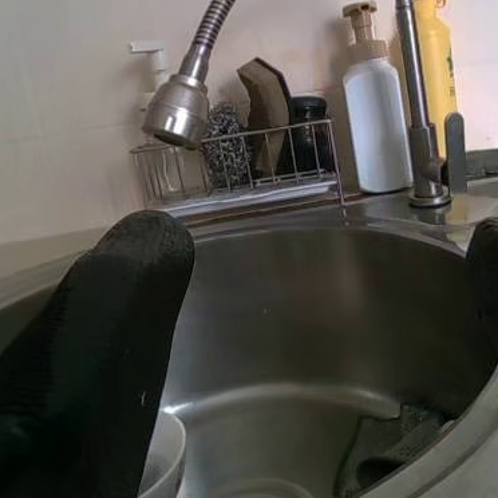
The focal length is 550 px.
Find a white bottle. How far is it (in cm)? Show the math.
Location: (371, 82)
Endpoints: (360, 2), (388, 192)
Size in pixels = √((388 - 360)² + (192 - 2)²) = 192 px
Physical size ≈ 18.6 cm
Depth = focal length × physical size / size in pixels = 550 × 18.6 / 192 = 53.3 cm
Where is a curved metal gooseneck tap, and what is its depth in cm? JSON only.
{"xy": [178, 110], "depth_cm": 34.3}
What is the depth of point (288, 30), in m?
0.576
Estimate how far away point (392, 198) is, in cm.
52.8
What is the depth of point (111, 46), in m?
0.575
